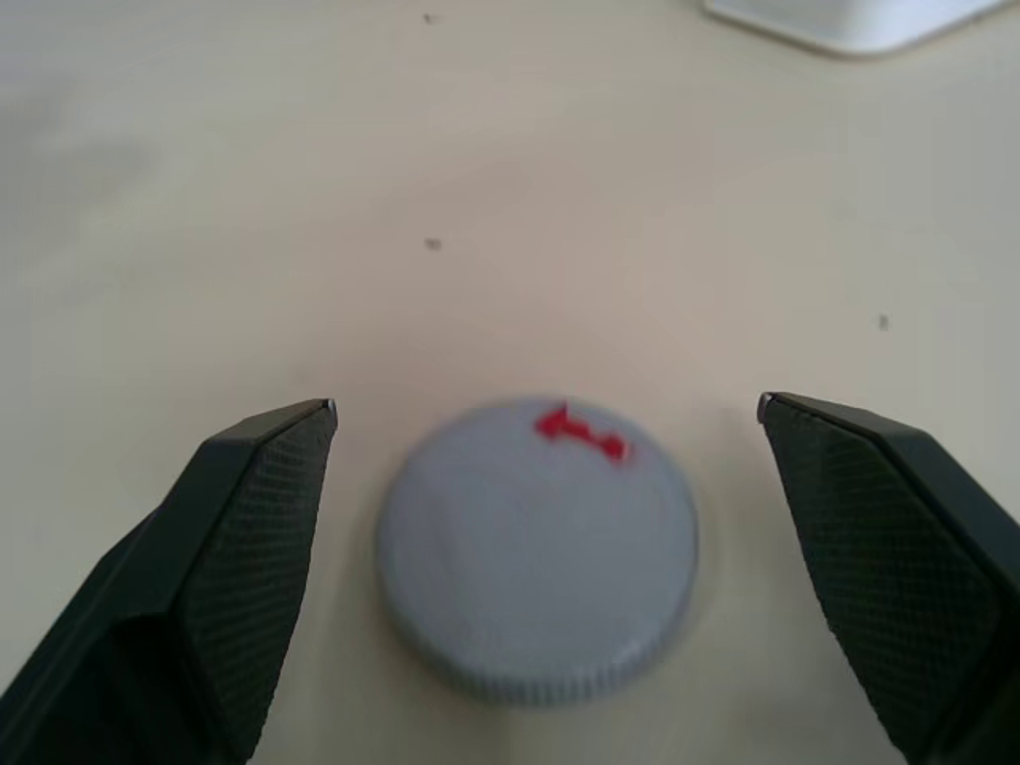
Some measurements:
the round pale grey lid at (x=541, y=547), width
(Unit: mm)
=> 49 millimeters
